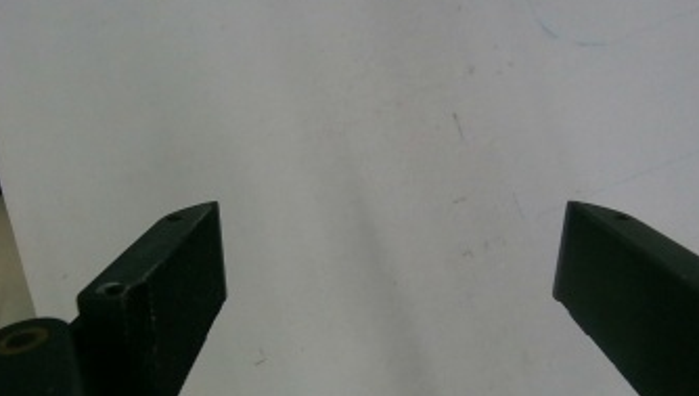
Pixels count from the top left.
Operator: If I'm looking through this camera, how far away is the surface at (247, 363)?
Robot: 8.8 in
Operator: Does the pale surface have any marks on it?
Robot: Yes, it has small dark scuffs and some faint blue lines.
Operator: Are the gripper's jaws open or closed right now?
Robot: The jaws are open, with a wide gap between them.
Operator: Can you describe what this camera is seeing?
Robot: Two dark gripper fingers reach in from the lower left and lower right over a pale, greyish-white surface. The surface is mostly bare, with some small scuffs, specks and faint blue marks. A sliver of a tan area shows at the far left edge.
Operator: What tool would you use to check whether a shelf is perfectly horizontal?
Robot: A spirit level
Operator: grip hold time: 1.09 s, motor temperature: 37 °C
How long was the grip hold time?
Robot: 1.09 s
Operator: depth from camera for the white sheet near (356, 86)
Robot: 9.5 in
